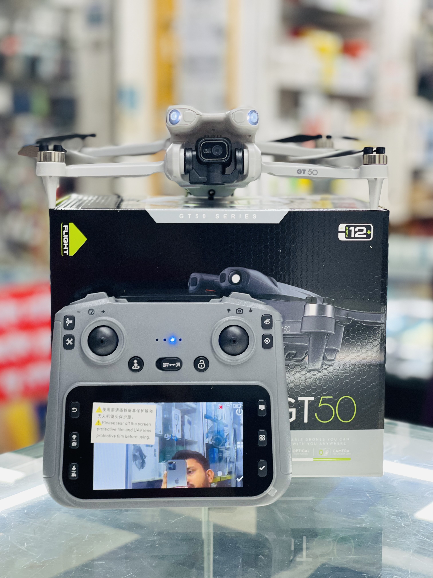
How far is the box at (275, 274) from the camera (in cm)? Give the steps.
Opposite edges: (52, 313), (384, 313)
Physical size ≈ 25.9 cm
Size in pixels = 384 − 52 = 332 px
Focal length ≈ 1070 px
Depth = focal length × physical size ÷ size in pixels = 1070 × 25.9 ÷ 332 = 83.5 cm
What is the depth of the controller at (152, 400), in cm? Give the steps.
Opposite edges: (47, 405), (287, 405)
Physical size ≈ 16.6 cm
Size in pixels = 287 − 47 = 240 px
Depth = focal length × physical size ÷ size in pixels = 1070 × 16.6 ÷ 240 = 74.0 cm
